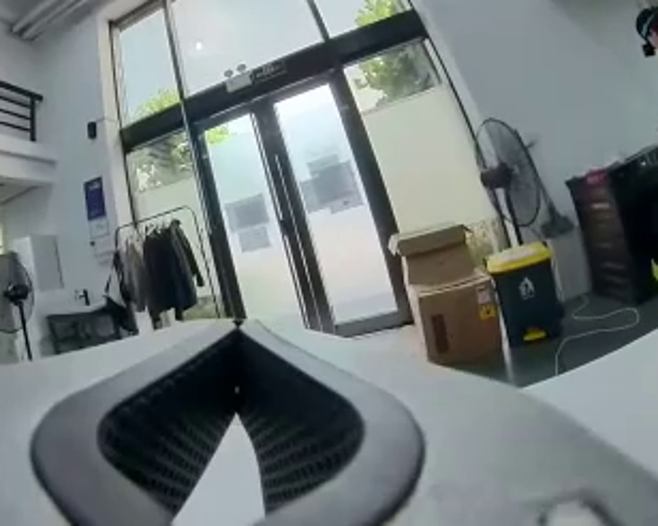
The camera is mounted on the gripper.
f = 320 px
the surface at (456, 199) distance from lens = 2.7 m
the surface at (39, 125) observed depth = 2.8 m
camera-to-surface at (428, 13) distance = 2.2 m
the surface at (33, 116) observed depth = 2.7 m
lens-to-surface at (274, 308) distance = 3.0 m
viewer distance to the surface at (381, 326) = 2.9 m
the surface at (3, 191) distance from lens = 2.9 m
